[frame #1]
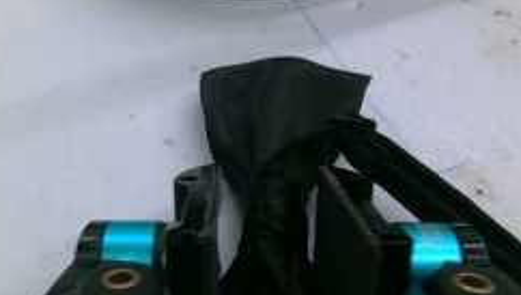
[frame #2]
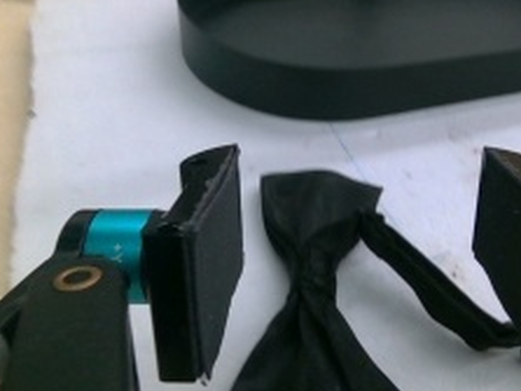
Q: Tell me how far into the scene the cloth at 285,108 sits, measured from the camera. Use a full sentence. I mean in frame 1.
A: The cloth at 285,108 has a depth from the camera of 12.2 centimeters.
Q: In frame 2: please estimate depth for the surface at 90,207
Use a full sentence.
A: From where the picture was taken, the surface at 90,207 is about 20.2 centimeters away.
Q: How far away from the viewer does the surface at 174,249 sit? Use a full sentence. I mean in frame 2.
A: The depth of the surface at 174,249 is 7.5 centimeters.
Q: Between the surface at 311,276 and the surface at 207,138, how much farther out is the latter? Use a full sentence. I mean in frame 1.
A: The front-to-back separation from the surface at 311,276 back to the surface at 207,138 is 3.6 centimeters.
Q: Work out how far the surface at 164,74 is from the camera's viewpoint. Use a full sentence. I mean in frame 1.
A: The scene depth at the surface at 164,74 is 15.6 centimeters.
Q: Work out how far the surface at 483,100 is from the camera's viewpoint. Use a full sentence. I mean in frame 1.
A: The surface at 483,100 is at a depth of 14.8 centimeters.
